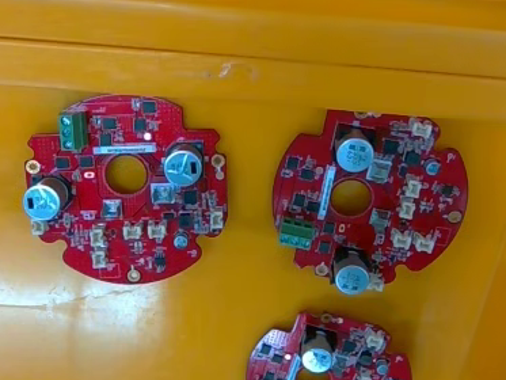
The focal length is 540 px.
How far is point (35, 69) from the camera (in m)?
0.17
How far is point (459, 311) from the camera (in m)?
0.29
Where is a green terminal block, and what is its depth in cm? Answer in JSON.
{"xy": [72, 132], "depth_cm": 23.1}
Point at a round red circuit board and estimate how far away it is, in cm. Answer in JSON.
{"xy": [156, 231], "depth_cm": 25.0}
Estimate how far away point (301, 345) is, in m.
0.28
